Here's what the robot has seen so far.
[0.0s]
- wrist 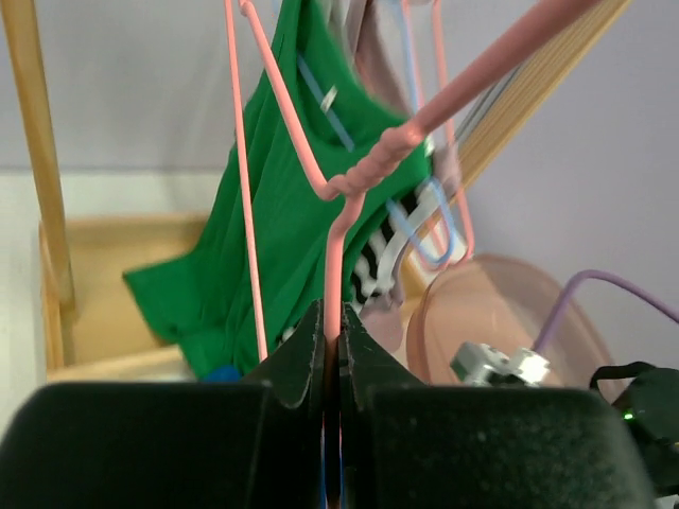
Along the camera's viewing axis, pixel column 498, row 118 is 55.2 cm out.
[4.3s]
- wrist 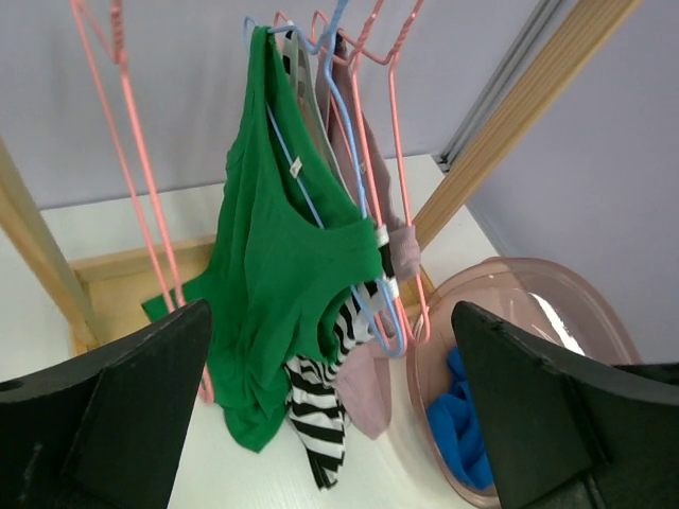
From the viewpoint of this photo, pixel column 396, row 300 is 30.9 cm away.
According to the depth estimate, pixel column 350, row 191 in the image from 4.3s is 40.1 cm from the camera.
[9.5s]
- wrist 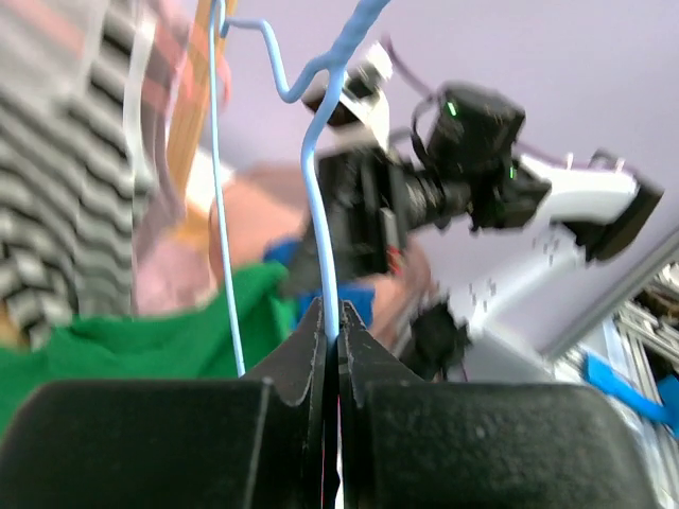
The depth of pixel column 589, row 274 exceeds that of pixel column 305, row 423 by 75.2 cm.
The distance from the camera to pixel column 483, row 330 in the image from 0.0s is 79.1 cm.
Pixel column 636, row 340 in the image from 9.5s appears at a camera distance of 115.1 cm.
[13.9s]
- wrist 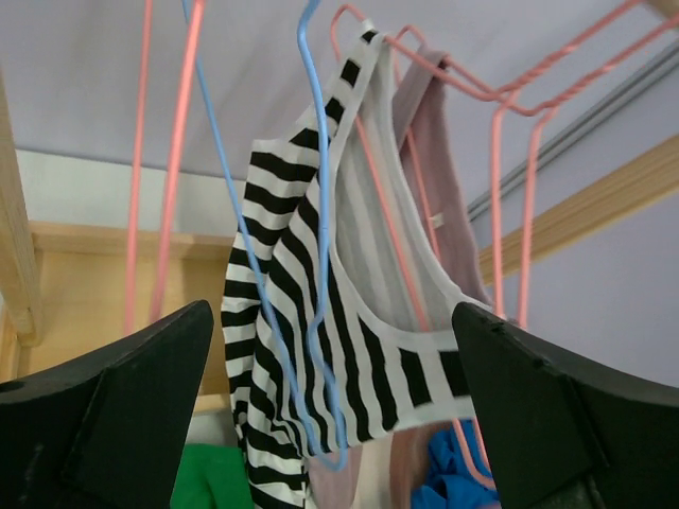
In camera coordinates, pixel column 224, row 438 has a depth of 51.9 cm.
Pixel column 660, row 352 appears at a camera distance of 68.6 cm.
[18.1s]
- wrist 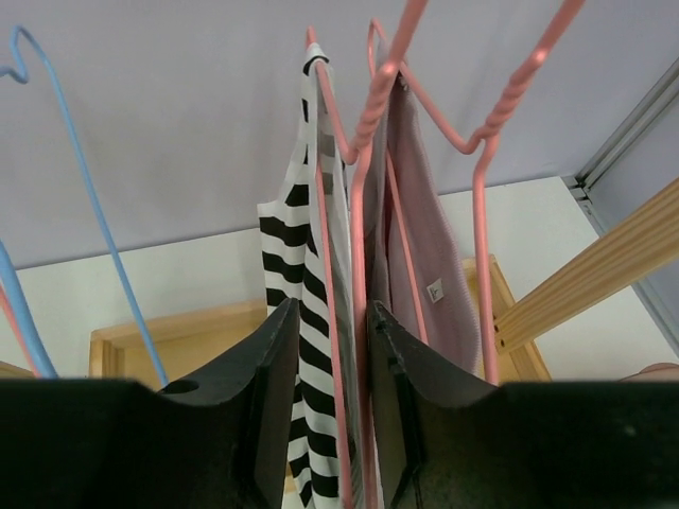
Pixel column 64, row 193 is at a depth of 50.7 cm.
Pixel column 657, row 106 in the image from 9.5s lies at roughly 63.3 cm from the camera.
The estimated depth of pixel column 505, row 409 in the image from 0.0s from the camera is 3.2 cm.
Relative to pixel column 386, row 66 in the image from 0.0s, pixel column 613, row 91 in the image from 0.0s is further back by 32.0 cm.
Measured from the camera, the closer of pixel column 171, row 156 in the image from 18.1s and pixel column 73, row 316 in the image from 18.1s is pixel column 171, row 156 in the image from 18.1s.
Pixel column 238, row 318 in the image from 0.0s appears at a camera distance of 54.9 cm.
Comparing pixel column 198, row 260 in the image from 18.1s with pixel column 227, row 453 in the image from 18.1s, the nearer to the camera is pixel column 227, row 453 in the image from 18.1s.
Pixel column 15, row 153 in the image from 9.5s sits 39.6 cm from the camera.
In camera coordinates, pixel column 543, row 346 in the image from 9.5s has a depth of 89.6 cm.
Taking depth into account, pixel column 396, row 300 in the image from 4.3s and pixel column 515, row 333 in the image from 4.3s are 20.0 cm apart.
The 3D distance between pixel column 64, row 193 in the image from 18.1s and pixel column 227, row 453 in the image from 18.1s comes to 57.0 cm.
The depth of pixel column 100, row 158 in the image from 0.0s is 67.7 cm.
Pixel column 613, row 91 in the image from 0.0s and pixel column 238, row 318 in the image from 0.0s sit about 77.2 cm from each other.
